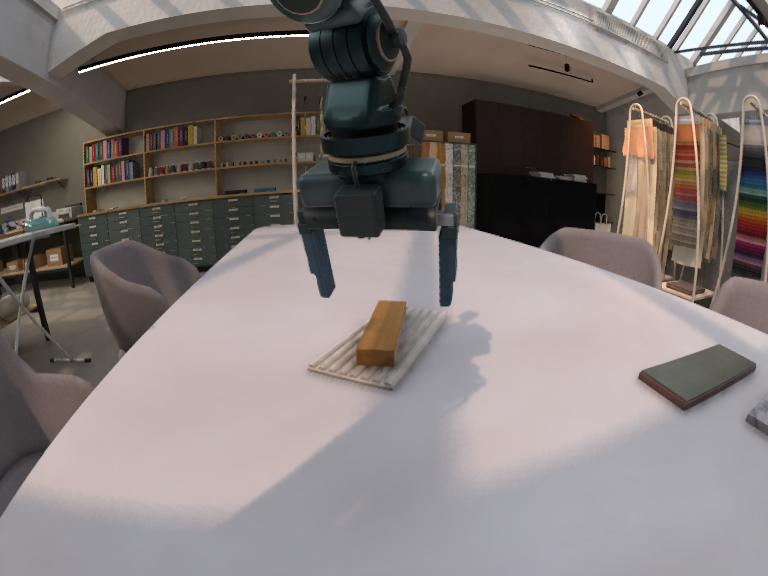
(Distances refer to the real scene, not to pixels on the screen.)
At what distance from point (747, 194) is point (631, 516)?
254.7 cm

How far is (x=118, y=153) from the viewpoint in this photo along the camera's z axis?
11.500 ft

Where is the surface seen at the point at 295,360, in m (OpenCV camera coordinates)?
(-0.101, 0.083, 0.395)

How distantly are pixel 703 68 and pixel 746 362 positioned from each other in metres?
5.74

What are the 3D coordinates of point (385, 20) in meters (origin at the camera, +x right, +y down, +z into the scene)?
(0.001, -0.173, 0.187)

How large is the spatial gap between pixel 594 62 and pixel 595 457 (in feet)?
15.26

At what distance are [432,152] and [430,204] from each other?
4170 millimetres

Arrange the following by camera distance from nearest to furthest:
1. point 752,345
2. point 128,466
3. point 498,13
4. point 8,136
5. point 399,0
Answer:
point 128,466, point 752,345, point 399,0, point 498,13, point 8,136

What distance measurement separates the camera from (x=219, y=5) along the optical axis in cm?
212.3

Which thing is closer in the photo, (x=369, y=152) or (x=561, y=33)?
(x=369, y=152)

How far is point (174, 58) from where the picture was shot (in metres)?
3.13

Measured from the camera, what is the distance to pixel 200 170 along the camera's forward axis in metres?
3.85

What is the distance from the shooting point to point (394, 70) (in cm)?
414.8

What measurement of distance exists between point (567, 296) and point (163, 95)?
5198mm

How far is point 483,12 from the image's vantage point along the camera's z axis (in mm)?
2594

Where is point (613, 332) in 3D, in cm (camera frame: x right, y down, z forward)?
(33.4, 6.5, 44.4)

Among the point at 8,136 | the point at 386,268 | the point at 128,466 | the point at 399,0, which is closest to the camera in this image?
the point at 128,466

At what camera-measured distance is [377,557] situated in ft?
0.53

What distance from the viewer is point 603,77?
3.93 metres

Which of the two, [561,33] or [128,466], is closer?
[128,466]

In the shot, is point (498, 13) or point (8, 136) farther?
point (8, 136)

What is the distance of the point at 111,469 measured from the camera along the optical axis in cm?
19.6

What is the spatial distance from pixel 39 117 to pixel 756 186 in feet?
26.21
